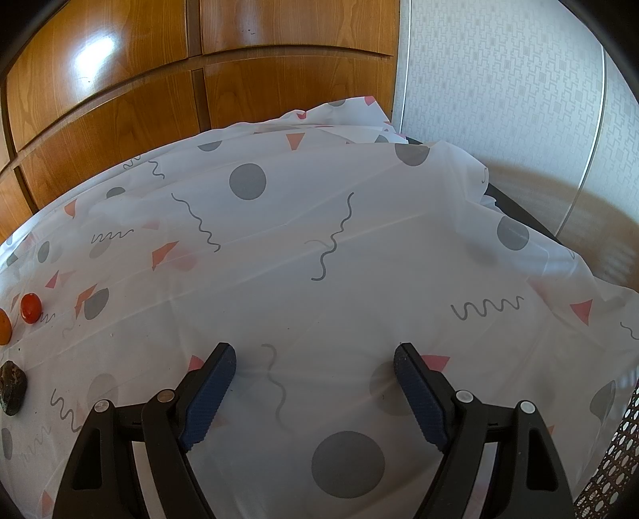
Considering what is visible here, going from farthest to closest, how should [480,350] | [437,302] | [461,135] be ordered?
[461,135]
[437,302]
[480,350]

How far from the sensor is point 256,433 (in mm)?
90

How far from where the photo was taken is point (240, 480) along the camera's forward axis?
0.074 metres

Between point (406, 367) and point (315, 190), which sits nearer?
point (406, 367)

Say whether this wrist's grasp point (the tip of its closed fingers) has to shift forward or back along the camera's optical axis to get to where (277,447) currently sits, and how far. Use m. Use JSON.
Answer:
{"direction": "back", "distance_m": 0.043}

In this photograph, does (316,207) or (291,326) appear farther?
(316,207)

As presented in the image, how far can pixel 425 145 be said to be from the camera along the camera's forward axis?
0.166 m

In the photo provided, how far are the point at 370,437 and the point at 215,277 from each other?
0.421 ft

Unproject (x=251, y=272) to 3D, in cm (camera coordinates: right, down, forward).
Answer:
(-4.0, -0.4, 15.3)

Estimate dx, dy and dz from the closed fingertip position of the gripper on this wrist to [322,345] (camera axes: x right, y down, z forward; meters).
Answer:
(0.003, -0.003, -0.009)

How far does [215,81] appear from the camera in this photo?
0.268m

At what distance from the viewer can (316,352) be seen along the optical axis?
0.118 meters

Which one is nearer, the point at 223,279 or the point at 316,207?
the point at 223,279

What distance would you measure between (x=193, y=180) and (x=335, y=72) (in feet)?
1.145

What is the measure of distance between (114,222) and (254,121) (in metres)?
0.277

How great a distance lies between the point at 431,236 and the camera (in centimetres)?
17.2

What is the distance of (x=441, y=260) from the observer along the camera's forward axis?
15.9 cm

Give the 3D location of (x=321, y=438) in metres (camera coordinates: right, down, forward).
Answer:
(0.003, 0.069, 0.089)

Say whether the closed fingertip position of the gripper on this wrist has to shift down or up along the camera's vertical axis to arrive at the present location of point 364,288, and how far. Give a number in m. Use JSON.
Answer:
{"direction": "up", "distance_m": 0.031}

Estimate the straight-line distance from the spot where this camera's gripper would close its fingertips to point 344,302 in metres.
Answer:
0.029

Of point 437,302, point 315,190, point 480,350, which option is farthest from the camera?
point 315,190

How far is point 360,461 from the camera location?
0.267ft

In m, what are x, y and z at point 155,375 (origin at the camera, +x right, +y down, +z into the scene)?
(-0.085, 0.052, 0.104)

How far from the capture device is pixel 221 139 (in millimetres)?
314

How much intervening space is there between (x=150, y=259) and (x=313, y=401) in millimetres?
160

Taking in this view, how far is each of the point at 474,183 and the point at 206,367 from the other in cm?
23.3

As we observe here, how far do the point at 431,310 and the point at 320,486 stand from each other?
0.112 meters
